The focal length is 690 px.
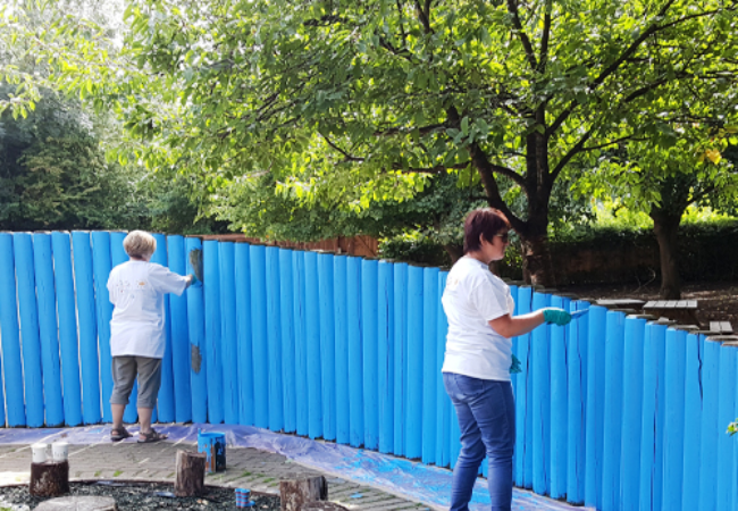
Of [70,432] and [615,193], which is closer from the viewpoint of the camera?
[70,432]

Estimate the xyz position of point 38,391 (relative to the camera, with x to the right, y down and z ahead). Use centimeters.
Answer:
(-269, 110, 564)

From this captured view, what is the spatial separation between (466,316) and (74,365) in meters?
3.74

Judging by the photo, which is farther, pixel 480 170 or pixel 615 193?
pixel 615 193

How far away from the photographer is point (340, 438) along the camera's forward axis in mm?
5164

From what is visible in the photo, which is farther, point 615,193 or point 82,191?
point 82,191

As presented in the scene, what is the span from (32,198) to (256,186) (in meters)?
12.7

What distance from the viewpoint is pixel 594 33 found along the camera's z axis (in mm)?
6035

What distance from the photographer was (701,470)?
10.7ft

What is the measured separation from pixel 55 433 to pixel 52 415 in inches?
8.0

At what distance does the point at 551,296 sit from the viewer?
3.98 metres

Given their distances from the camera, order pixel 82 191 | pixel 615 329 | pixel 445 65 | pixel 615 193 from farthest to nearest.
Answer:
pixel 82 191
pixel 615 193
pixel 445 65
pixel 615 329

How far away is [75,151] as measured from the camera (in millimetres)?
21609

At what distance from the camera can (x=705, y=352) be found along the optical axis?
3.20 m

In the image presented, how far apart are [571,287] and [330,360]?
14.5 m

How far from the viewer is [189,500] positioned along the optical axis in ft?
13.0

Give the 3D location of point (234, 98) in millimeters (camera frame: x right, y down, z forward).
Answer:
(-1050, -1228, 5418)

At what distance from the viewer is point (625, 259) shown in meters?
19.2

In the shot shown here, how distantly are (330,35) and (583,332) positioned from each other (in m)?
3.08

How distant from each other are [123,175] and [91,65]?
17.7 metres

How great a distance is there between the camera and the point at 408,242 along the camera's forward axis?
57.1ft

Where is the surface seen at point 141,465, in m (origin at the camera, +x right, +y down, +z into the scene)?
(-1.53, 1.41, 4.66)

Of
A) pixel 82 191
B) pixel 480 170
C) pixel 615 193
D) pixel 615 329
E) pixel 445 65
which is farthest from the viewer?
pixel 82 191
